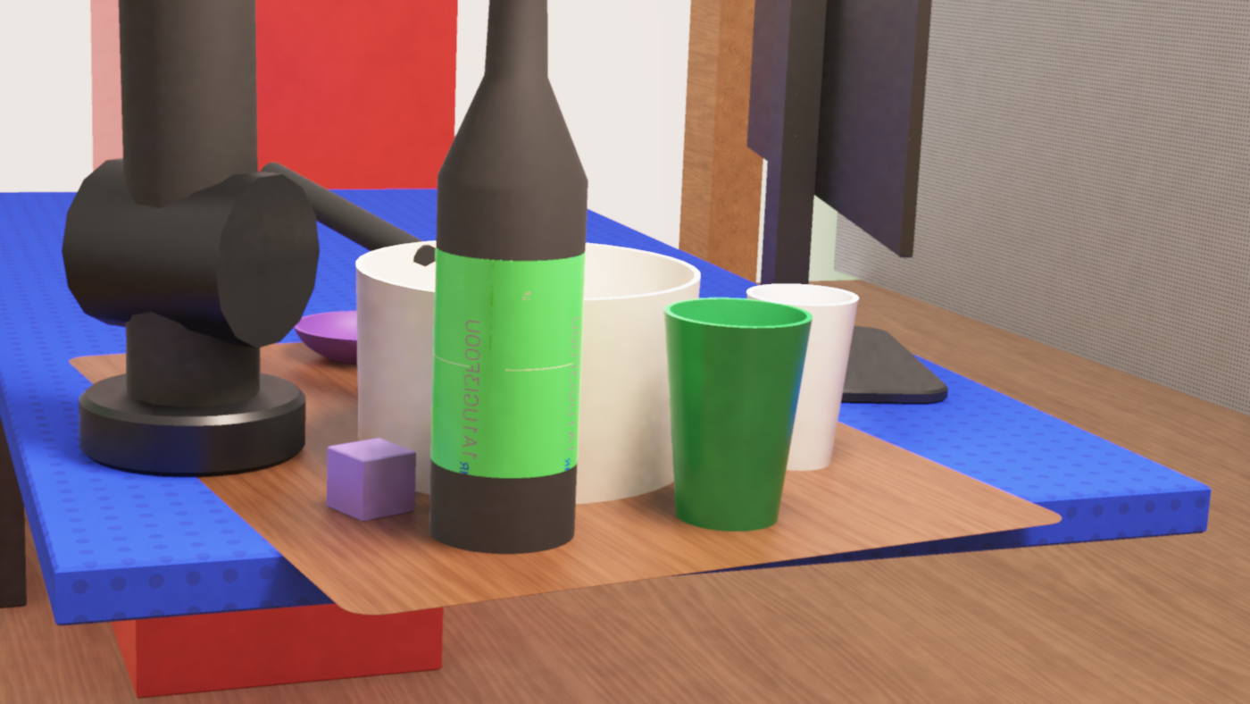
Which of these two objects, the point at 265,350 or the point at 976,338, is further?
the point at 976,338

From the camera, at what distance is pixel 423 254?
1226 mm

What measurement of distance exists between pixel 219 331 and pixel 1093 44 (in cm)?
450.3

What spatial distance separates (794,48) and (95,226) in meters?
0.509

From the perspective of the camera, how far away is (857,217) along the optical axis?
50.14 inches

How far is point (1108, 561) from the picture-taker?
3.645m

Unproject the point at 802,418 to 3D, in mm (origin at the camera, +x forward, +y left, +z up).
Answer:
(1173, -104, -39)

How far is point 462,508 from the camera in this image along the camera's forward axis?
1005 mm

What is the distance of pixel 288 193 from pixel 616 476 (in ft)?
0.810

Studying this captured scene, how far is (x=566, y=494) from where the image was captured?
1019mm

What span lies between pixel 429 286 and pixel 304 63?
155.4 centimetres

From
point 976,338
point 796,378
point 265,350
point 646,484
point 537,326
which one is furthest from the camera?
point 976,338

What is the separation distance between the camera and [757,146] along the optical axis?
164.4 cm

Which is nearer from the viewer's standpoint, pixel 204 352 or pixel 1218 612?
pixel 204 352

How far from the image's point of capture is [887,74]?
1.202 meters

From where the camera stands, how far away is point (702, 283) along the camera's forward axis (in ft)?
5.833

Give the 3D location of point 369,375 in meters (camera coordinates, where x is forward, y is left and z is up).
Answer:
(1.126, 0.145, -0.013)
